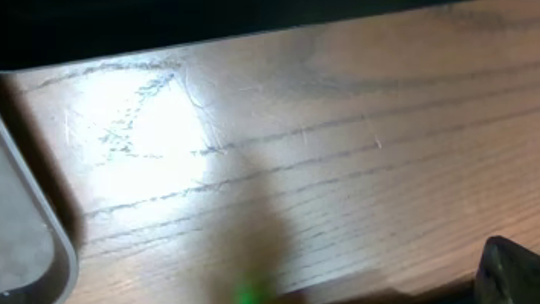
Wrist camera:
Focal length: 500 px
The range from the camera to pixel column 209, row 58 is 22.7 cm.
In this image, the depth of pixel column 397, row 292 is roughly 33.1 cm.
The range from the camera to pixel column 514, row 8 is 23.9 cm.
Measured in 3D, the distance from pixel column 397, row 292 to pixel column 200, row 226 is 13.8 cm.
